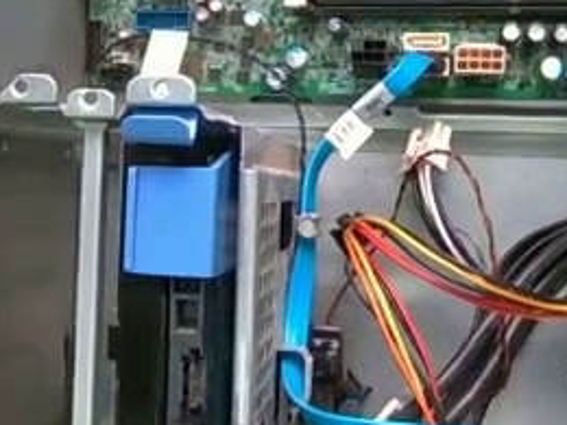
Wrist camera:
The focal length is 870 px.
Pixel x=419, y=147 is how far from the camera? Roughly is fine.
33 cm
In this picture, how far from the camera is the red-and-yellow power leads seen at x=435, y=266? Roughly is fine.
28 cm
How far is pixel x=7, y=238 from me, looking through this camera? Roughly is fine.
30 cm
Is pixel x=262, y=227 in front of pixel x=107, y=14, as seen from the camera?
Yep
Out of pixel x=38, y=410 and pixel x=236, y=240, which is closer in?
Pixel x=236, y=240
